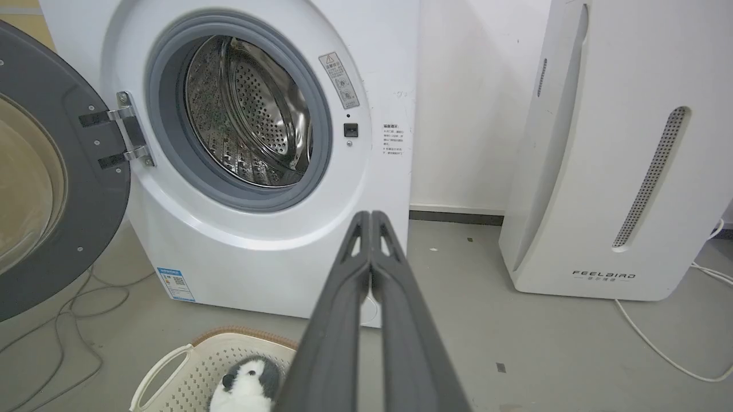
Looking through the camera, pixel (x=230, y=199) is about 553 mm away.
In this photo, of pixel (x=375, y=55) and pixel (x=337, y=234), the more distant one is pixel (x=337, y=234).
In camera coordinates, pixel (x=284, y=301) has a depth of 649 mm.
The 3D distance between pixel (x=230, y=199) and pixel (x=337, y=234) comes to 227 mm.
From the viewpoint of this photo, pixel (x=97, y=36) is 421 mm away.
